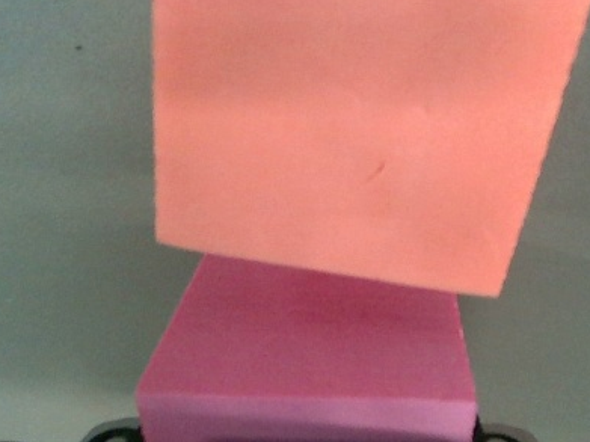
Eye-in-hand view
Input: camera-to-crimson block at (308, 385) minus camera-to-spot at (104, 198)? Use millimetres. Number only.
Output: -65
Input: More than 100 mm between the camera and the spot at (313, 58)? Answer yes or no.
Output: no
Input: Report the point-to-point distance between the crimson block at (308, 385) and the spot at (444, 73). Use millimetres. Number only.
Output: 60
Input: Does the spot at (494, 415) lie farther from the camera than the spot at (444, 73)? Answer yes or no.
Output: yes
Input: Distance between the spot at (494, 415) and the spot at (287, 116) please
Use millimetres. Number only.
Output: 146
